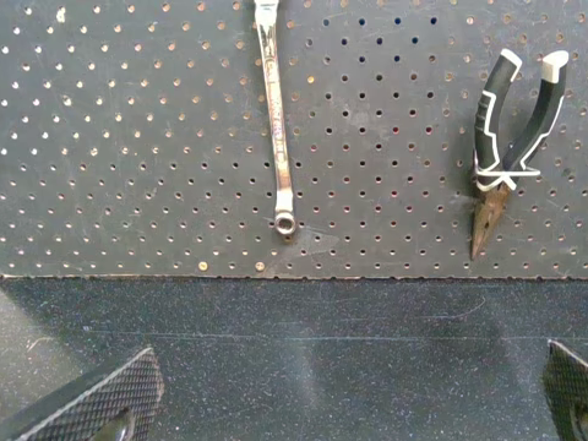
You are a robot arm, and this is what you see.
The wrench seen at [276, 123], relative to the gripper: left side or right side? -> left
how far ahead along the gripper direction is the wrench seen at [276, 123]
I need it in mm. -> approx. 236 millimetres
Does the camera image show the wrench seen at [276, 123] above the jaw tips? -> yes
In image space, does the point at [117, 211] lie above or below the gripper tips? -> above
